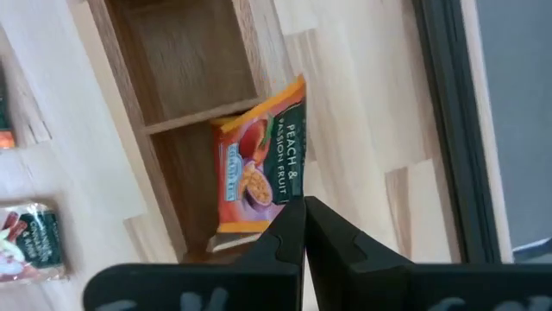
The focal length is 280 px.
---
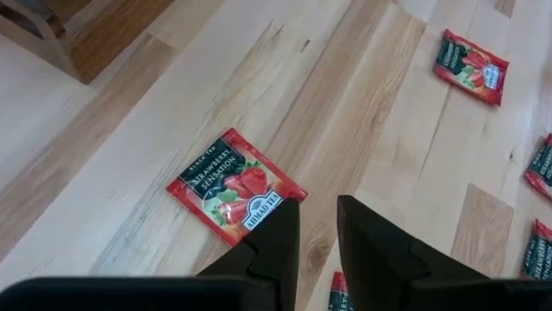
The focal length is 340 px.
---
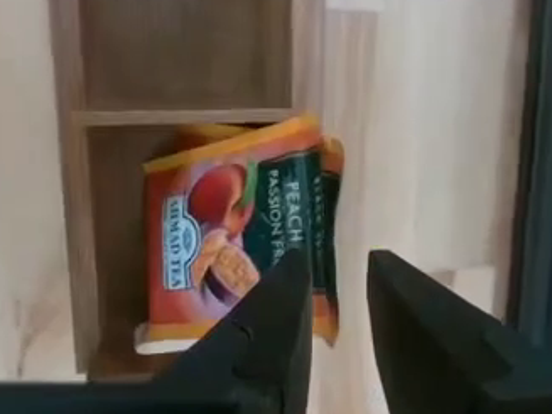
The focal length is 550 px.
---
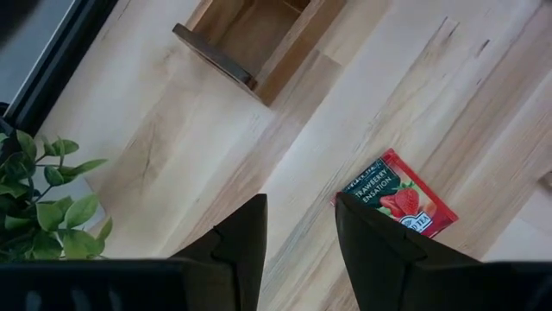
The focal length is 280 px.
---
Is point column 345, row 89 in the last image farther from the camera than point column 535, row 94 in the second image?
No
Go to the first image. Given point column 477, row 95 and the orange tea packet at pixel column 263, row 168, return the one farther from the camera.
Point column 477, row 95
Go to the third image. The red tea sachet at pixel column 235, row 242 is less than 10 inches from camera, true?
Yes
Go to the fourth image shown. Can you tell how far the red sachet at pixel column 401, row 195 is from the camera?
Roughly 8.8 inches
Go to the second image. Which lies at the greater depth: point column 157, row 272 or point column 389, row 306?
Point column 157, row 272
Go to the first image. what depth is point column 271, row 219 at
Roughly 5.3 inches
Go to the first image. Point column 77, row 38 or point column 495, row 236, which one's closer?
Point column 77, row 38
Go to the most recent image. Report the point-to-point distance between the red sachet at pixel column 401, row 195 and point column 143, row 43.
Roughly 10.8 inches
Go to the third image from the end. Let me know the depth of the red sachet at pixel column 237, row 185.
Roughly 9.5 inches
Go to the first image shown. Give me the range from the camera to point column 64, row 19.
Roughly 7.2 inches
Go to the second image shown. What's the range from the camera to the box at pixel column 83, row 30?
Roughly 8.6 inches
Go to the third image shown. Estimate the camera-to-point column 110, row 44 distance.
Roughly 7.7 inches
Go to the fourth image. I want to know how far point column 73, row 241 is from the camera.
Roughly 7.4 inches
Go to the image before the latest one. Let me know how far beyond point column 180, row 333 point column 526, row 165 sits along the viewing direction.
Roughly 2.6 inches
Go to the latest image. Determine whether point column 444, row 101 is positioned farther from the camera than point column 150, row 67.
No
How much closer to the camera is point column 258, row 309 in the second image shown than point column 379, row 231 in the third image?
8.1 inches
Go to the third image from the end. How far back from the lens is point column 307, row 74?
Roughly 11.4 inches
